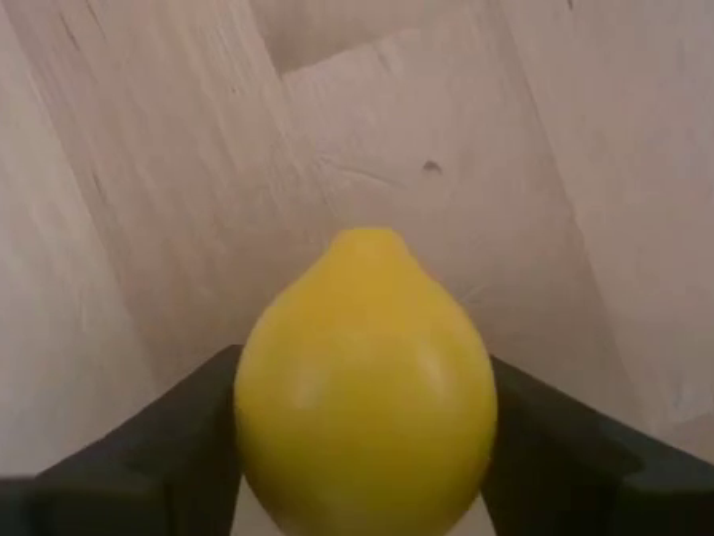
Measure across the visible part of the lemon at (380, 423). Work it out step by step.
Actual size ≈ 4.4 cm
Edge pixels: (268, 310), (466, 509)
Size in pixels = √((466 - 268)² + (509 - 310)²) = 281 px
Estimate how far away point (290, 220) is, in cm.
10.8
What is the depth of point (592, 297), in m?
0.108
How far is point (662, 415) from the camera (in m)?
0.110
